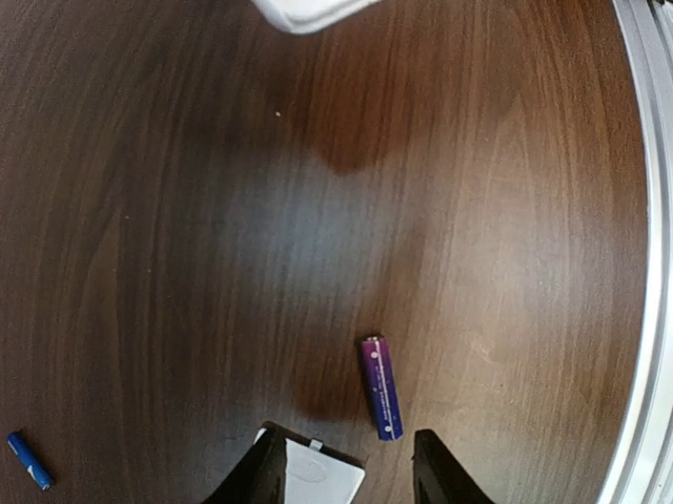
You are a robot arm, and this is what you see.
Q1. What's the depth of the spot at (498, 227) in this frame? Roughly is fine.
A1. About 14 centimeters.

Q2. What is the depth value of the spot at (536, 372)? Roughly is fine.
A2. About 14 centimeters.

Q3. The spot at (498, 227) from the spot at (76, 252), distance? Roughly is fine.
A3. About 21 centimeters.

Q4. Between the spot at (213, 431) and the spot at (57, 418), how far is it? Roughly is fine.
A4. About 11 centimeters.

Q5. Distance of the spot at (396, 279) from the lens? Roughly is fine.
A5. About 14 centimeters.

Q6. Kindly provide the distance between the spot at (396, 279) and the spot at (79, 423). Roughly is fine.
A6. About 18 centimeters.

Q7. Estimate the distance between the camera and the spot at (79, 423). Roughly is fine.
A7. About 14 centimeters.

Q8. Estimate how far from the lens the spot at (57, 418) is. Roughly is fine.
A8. About 14 centimeters.

